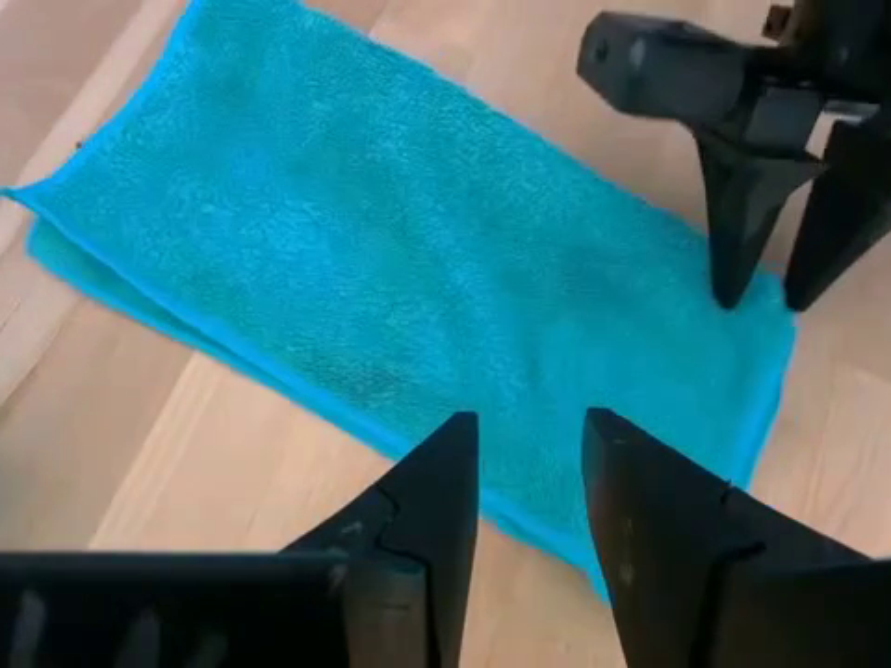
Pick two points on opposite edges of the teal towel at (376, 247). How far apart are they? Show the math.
True span ≈ 29.3 cm
Edge pixels: (127, 107), (754, 461)
Span in the image = √((754 − 127)² + (461 − 107)²) = 720 px
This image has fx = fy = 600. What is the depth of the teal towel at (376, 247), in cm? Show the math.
Depth = focal length × true span / span in the image = 600 × 29.3 / 720 = 24.4 cm
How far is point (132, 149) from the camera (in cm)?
24.2
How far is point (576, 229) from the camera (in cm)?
25.5
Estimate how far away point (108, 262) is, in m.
0.228
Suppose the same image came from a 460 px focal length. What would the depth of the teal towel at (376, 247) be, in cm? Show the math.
Depth = focal length × true span / span in the image = 460 × 29.3 / 720 = 18.7 cm
